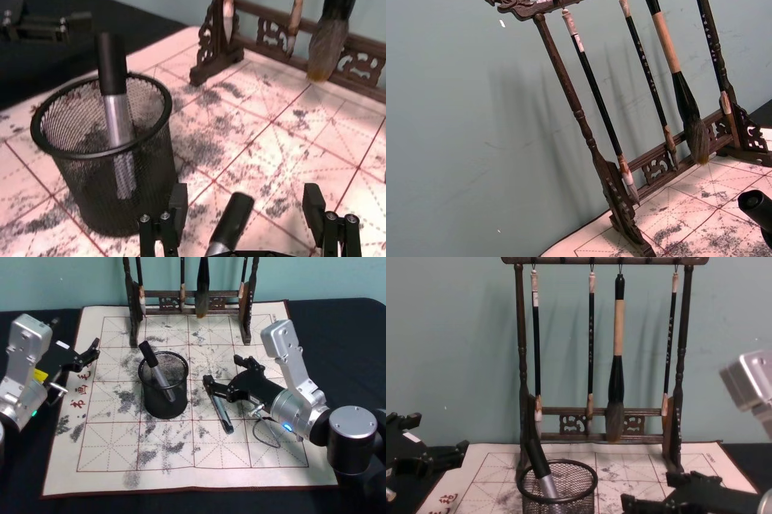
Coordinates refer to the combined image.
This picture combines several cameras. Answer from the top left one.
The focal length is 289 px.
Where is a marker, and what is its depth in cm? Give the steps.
Pixel: (227, 224)
Opposite edges: (218, 222), (242, 233)
Size in the image = √((242 − 218)² + (233 − 222)²) = 26 px
True size ≈ 2.0 cm
Distance = focal length × true size / size in the image = 289 × 2.0 / 26 = 22.2 cm
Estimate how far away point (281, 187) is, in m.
0.260
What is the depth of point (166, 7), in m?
0.558
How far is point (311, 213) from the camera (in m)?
0.145
